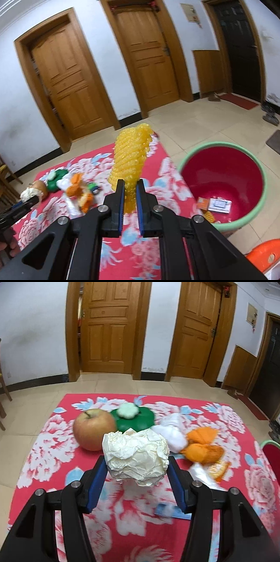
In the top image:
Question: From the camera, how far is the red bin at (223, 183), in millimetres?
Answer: 387 millimetres.

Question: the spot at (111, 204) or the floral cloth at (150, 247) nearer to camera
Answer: The spot at (111, 204).

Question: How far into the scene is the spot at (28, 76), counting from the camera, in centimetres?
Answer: 115.4 centimetres.

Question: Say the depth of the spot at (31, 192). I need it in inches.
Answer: 8.5 inches.

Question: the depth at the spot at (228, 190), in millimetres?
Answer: 382 millimetres.

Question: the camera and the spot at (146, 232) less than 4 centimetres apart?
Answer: No.

